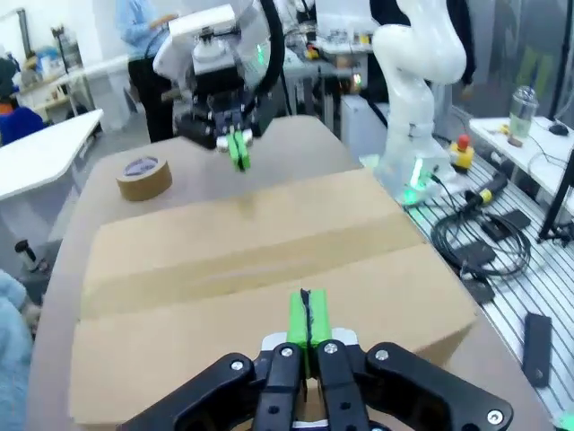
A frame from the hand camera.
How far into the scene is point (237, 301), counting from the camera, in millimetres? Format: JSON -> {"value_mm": 273}
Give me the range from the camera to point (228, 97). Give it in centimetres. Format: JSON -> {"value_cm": 37.0}
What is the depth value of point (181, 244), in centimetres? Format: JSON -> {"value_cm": 33.0}
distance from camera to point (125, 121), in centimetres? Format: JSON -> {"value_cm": 359.1}
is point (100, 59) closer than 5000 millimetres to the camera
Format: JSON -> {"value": true}
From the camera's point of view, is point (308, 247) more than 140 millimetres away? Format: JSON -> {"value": true}
